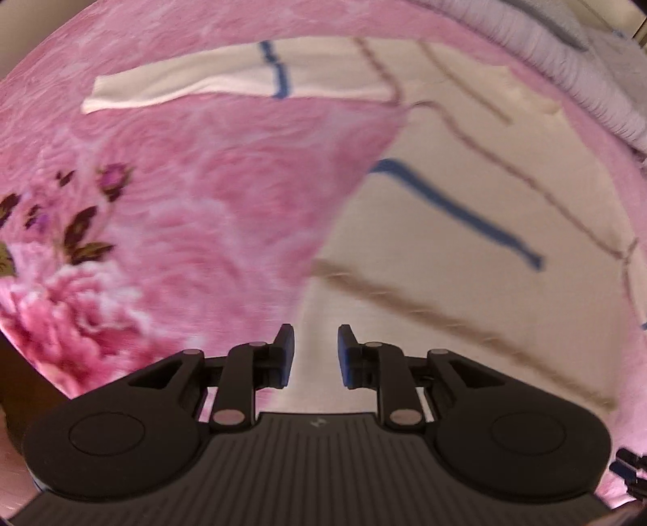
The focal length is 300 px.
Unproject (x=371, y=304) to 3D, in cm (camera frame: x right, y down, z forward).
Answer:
(4.2, 3.5, 22.4)

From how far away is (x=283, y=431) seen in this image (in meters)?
0.057

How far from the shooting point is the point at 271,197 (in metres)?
0.255

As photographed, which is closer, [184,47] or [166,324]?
[166,324]

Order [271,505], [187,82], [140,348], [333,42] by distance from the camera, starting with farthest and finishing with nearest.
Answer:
[333,42] → [187,82] → [140,348] → [271,505]

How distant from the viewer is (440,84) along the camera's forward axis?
0.356 meters

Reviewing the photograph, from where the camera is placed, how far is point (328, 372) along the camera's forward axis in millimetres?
205

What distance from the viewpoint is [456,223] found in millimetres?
261

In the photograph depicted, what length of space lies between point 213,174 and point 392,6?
53.7 cm

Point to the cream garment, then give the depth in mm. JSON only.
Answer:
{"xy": [465, 250], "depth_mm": 252}

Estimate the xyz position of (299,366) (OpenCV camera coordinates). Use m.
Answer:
(-0.012, 0.078, 0.206)

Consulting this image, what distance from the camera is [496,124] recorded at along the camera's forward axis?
0.344 meters

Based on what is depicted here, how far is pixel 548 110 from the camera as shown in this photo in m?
0.397

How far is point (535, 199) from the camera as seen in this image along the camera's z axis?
299mm

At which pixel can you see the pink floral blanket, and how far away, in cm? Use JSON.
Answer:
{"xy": [182, 202], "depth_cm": 24.3}

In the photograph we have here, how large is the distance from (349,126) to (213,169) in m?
0.151

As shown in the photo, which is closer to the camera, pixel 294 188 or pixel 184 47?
pixel 294 188

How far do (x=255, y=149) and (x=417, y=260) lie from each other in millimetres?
182

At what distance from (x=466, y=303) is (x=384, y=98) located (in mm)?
257
